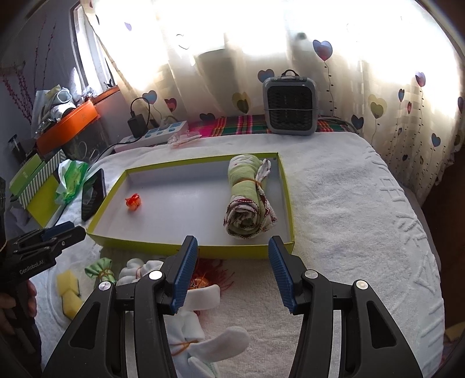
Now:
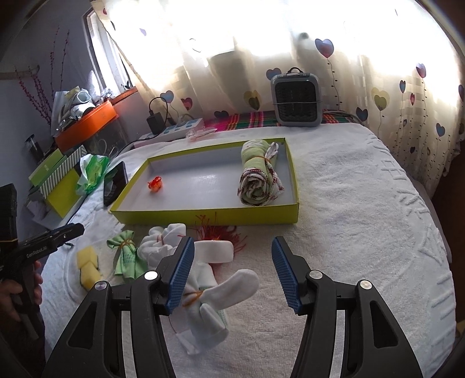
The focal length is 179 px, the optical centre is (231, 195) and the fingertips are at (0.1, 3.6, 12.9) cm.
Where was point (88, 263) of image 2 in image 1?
[68, 291]
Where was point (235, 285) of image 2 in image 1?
[223, 343]
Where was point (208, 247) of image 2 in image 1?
[193, 295]
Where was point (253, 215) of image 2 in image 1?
[241, 252]
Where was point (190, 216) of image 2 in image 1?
[170, 249]
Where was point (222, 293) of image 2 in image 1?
[210, 349]
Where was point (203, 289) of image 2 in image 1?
[190, 341]
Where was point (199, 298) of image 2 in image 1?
[187, 350]
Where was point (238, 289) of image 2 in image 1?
[227, 346]
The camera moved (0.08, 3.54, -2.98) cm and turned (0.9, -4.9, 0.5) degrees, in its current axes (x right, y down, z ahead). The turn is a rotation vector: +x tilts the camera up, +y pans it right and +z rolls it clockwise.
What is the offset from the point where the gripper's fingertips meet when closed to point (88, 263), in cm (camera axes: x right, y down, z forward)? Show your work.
In image 1: (68, 291)
Lens distortion: too large to triangulate
Depth ≈ 18.3 cm
Right of the camera ≈ -20.6 cm
Down from the camera ≈ 9.8 cm
From the fingertips = (right, down, depth) − fingertips = (-20.6, 9.8, 18.3) − (0.1, 3.6, 12.9) = (-20.7, 6.2, 5.4) cm
If I closed now, would that point be between the fingertips? no
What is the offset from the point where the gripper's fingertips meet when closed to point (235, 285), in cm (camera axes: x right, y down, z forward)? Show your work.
In image 1: (223, 343)
Lens distortion: too large to triangulate
Depth ≈ 11.5 cm
Right of the camera ≈ 0.3 cm
Down from the camera ≈ 6.4 cm
From the fingertips = (right, down, depth) − fingertips = (0.3, 6.4, 11.5) − (0.1, 3.6, 12.9) = (0.2, 2.8, -1.4) cm
If I closed now, would that point be between the fingertips? no
